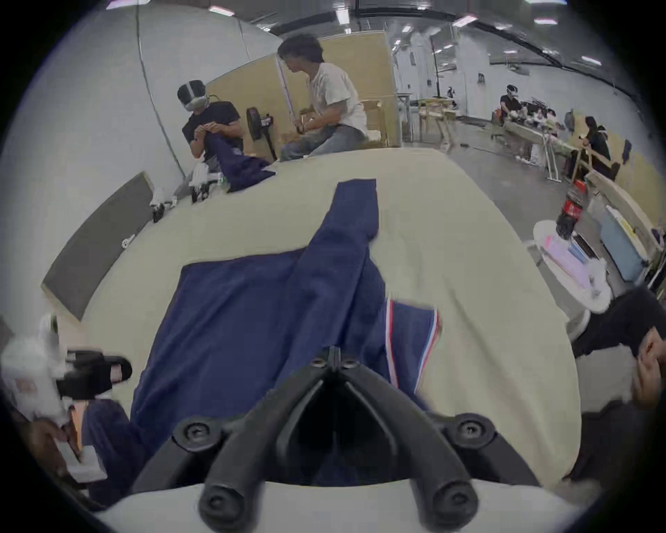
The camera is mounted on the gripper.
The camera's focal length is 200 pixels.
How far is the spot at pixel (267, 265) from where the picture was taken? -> roughly 0.361 metres
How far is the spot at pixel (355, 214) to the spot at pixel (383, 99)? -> roughly 1.691 metres
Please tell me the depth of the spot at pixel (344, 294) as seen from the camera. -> roughly 0.281 metres
